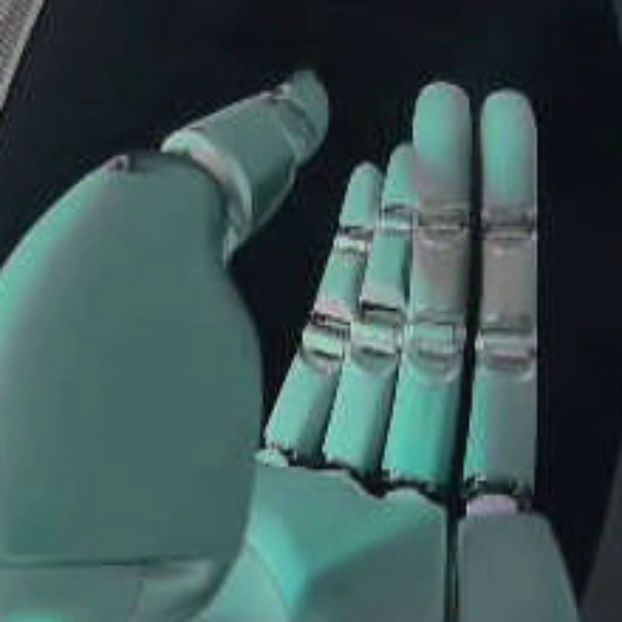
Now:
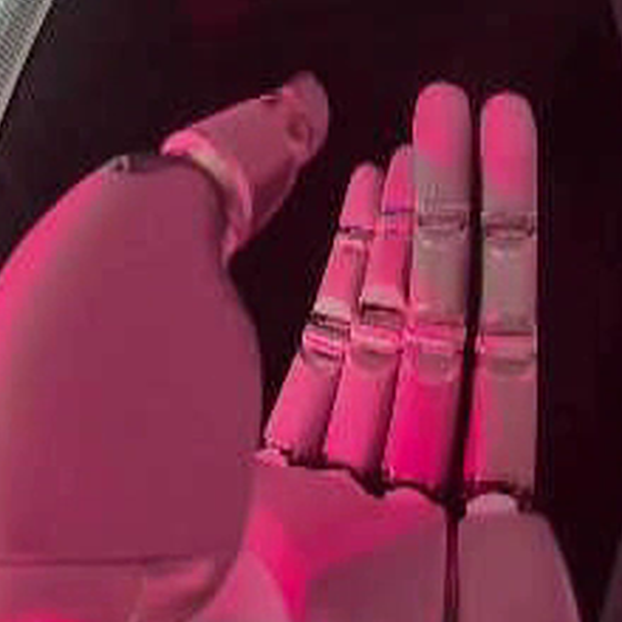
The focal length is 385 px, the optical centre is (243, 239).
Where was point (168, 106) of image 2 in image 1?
[171, 79]
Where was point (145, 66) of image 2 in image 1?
[148, 40]
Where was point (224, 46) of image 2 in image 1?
[227, 21]
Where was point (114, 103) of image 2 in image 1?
[117, 76]
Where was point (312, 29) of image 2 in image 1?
[313, 4]
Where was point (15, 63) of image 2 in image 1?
[18, 39]
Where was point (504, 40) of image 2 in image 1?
[503, 19]
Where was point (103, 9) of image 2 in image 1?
out of view
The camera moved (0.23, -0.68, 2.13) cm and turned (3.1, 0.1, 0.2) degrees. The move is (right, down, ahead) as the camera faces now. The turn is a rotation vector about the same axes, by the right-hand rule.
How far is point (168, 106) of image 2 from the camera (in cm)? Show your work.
In image 1: (171, 79)
Lens distortion: too large to triangulate
Estimated depth ≈ 96.4 cm
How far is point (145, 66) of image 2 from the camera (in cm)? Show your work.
In image 1: (148, 40)
Lens distortion: too large to triangulate
Estimated depth ≈ 103.6 cm
